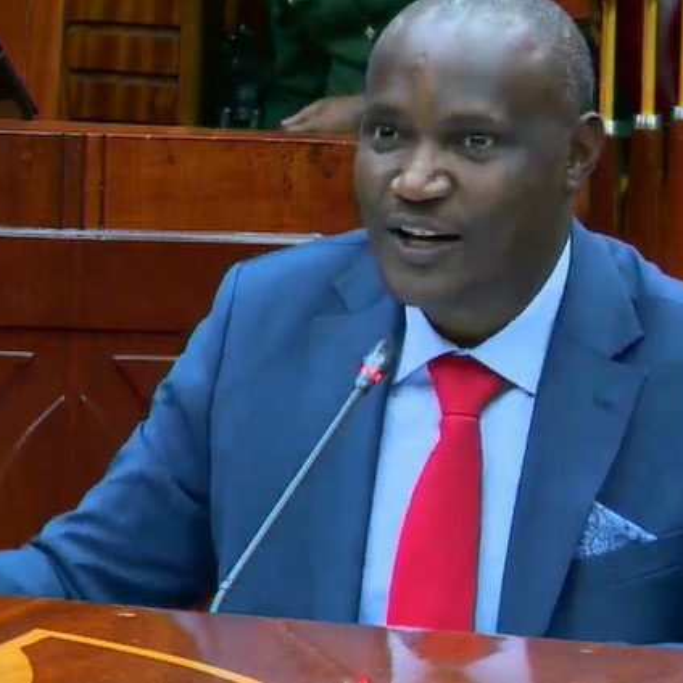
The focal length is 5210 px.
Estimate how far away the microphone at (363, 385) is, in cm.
452.3
